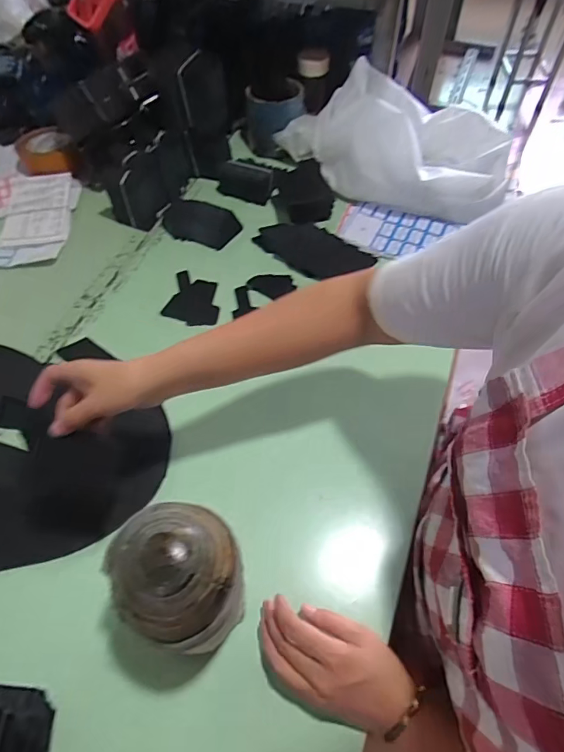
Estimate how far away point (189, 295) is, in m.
0.705
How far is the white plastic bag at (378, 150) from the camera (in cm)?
80.3
